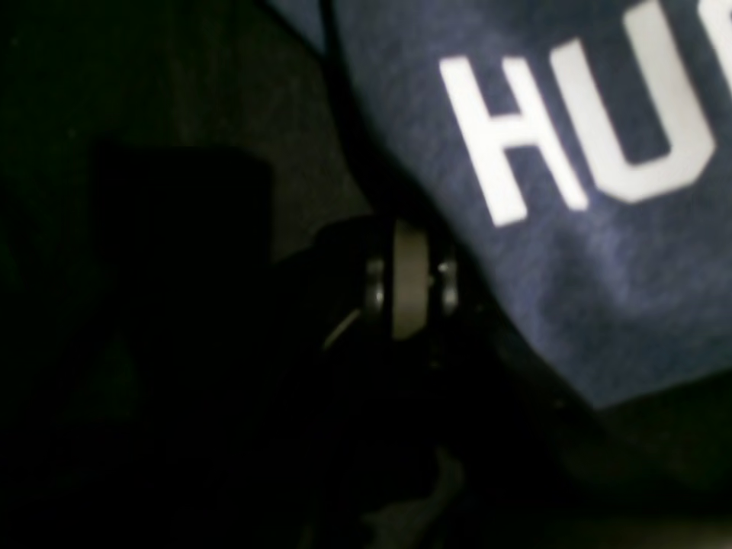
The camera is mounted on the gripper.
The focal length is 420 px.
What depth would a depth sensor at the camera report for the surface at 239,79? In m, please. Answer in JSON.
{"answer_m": 0.115}
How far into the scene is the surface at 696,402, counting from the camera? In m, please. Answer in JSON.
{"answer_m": 0.125}
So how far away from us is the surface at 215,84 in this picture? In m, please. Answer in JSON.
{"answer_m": 0.114}
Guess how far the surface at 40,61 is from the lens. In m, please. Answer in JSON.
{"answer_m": 0.112}
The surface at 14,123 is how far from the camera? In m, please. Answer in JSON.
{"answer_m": 0.112}
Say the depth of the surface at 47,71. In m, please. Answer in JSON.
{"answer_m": 0.112}
